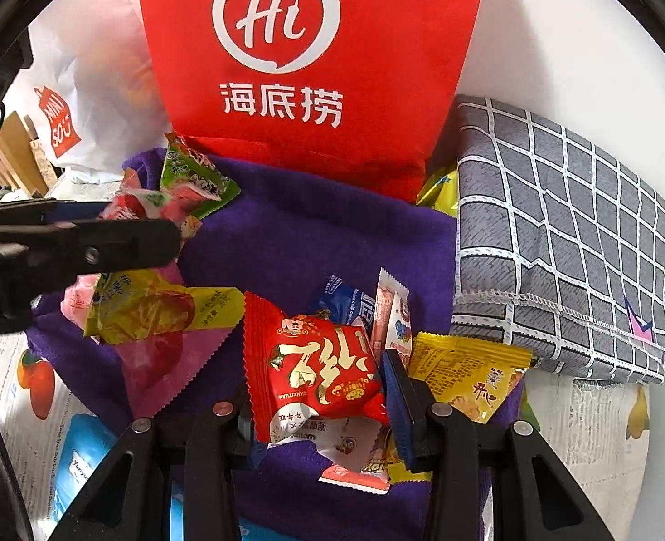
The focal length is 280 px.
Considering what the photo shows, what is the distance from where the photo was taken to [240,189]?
0.719 ft

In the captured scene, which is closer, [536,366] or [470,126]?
[536,366]

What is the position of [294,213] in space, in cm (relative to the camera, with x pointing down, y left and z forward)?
(-4.4, 2.9, 21.3)

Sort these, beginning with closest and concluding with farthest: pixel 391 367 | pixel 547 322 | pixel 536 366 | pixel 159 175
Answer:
pixel 391 367 → pixel 547 322 → pixel 536 366 → pixel 159 175

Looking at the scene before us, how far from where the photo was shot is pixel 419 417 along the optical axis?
0.230ft

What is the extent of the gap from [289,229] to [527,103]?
262 mm

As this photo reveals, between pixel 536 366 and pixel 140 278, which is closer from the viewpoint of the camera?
pixel 140 278

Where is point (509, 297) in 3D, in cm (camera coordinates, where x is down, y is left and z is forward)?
(1.4, -9.8, 13.2)

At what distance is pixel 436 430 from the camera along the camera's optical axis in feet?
0.220

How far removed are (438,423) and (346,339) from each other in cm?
4.8

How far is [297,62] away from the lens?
0.135m

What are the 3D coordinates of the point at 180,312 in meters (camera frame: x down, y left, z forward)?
(0.021, 0.082, 0.134)

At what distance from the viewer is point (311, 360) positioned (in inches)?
3.59

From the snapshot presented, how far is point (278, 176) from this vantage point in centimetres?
20.3

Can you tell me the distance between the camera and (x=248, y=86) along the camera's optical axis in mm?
157

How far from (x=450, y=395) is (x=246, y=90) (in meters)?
0.221

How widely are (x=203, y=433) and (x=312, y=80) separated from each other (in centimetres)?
18.3

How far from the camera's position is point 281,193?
209 mm

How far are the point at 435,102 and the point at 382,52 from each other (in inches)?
1.70

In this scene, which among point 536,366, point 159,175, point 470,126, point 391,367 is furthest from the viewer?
point 159,175

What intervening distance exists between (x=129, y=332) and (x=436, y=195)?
227 mm

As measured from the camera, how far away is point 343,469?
122 mm

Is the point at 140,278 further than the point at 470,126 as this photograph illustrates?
No
